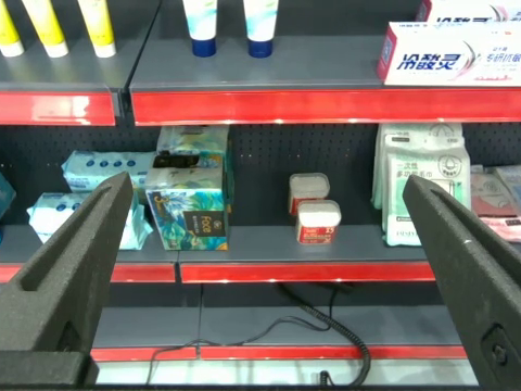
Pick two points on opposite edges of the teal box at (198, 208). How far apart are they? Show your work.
True size ≈ 12.8 cm
Edge pixels: (151, 208), (224, 208)
Size in the image = 224 - 151 = 73 px
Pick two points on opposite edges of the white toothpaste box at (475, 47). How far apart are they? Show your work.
True size ≈ 6.7 cm
Edge pixels: (475, 24), (475, 85)
Size in the image = 85 - 24 = 61 px
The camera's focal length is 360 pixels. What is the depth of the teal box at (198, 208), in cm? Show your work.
Depth = focal length * true size / size in the image = 360 * 12.8 / 73 = 63.1 cm
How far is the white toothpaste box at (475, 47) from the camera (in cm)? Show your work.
Depth = focal length * true size / size in the image = 360 * 6.7 / 61 = 39.5 cm
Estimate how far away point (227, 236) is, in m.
0.715
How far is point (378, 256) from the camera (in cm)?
71.5
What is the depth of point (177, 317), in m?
0.991
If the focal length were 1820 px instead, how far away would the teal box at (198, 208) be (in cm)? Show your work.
Depth = focal length * true size / size in the image = 1820 * 12.8 / 73 = 319.1 cm
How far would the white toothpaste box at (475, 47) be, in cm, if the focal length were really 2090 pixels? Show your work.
Depth = focal length * true size / size in the image = 2090 * 6.7 / 61 = 229.6 cm
